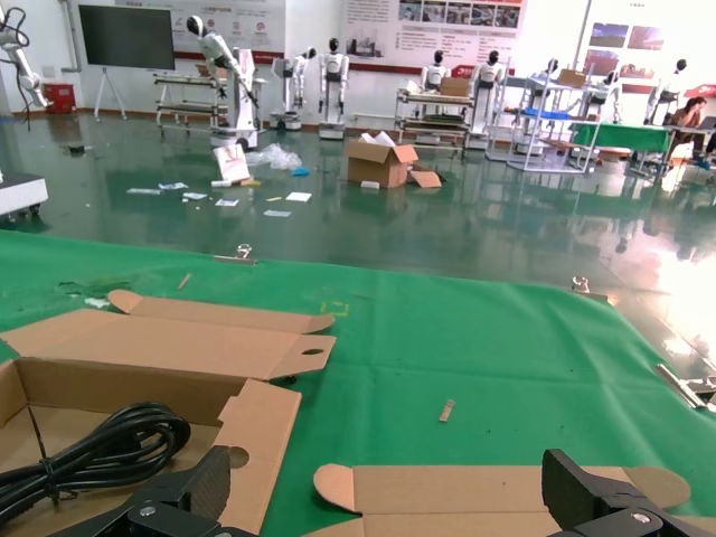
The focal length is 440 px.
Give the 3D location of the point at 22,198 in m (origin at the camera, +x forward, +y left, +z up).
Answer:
(2.599, 2.024, 0.438)

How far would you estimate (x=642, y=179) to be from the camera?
4955 millimetres

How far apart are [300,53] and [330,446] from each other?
597.2cm

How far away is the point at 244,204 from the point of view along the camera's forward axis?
11.180 ft

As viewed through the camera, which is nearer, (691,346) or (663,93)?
(691,346)

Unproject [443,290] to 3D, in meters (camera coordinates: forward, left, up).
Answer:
(0.706, -0.134, -0.030)

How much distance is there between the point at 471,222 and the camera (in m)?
3.39

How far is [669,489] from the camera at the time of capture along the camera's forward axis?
368mm

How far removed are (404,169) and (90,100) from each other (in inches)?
175.42

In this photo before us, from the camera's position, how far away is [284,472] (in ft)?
1.20

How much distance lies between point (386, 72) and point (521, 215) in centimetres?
300.8

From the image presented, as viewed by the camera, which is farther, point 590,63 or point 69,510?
point 590,63

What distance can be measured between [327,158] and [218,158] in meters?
1.45

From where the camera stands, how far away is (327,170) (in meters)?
4.45

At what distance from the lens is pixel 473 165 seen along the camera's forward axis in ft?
16.64

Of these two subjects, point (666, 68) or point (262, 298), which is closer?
point (262, 298)

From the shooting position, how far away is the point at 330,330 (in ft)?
1.89
